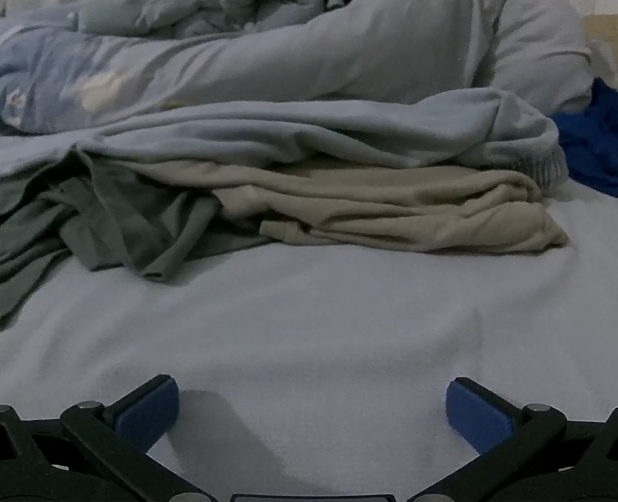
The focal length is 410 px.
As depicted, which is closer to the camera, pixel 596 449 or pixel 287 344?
pixel 596 449

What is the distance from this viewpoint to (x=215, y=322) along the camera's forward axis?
0.187 meters

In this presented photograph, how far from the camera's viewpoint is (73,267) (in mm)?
210

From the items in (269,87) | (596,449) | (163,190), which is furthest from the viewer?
(269,87)

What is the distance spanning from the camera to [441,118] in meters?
0.333

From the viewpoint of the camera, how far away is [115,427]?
0.279 ft

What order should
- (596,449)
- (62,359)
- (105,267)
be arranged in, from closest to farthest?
(596,449) < (62,359) < (105,267)

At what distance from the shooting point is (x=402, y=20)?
601 millimetres

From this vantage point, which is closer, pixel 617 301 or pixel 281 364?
pixel 281 364

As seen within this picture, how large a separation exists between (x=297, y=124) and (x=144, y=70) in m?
0.441

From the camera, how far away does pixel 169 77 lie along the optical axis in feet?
1.942

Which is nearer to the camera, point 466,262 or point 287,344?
point 287,344

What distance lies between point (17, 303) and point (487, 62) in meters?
0.811

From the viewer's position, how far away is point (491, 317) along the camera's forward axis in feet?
0.656

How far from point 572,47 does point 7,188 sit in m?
0.868

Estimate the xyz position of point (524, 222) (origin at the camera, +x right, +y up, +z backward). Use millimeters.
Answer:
(141, 21, -249)

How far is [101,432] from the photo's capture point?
2.88 inches

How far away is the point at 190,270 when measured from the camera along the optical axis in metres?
0.219

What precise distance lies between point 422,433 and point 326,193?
156mm

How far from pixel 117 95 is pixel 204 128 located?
0.431 metres

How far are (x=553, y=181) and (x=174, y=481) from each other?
1.341ft

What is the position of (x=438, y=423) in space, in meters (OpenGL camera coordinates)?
(0.049, -0.065, -0.144)

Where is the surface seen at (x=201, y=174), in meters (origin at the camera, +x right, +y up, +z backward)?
(-0.067, 0.048, -0.252)
